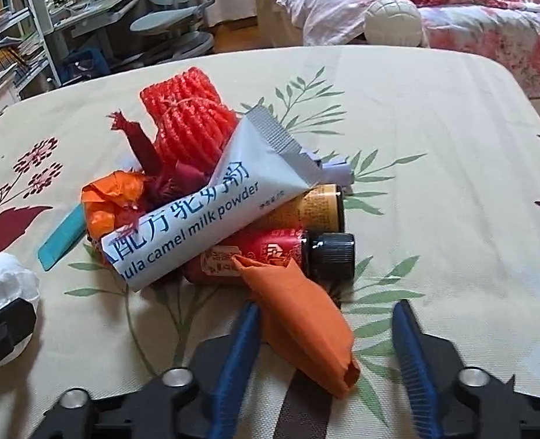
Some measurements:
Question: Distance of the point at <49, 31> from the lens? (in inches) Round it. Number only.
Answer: 60

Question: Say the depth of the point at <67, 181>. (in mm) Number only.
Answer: 247

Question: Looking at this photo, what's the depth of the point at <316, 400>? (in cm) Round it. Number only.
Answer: 11

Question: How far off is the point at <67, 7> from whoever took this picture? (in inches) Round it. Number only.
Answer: 67

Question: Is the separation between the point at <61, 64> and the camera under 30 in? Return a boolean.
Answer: False

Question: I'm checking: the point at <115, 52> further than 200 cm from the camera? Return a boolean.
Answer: True

